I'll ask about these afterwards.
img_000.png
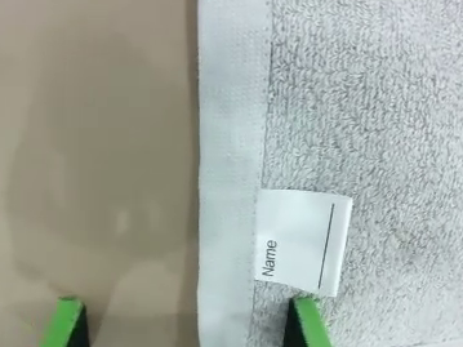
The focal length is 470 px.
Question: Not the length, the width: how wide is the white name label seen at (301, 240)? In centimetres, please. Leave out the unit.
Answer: 2.7

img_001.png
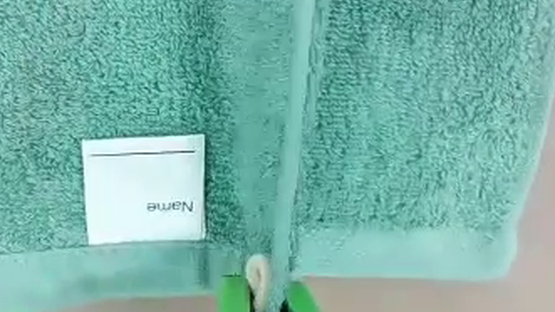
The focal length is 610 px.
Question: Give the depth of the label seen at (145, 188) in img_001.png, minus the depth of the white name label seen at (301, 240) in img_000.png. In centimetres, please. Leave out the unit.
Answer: 2.5

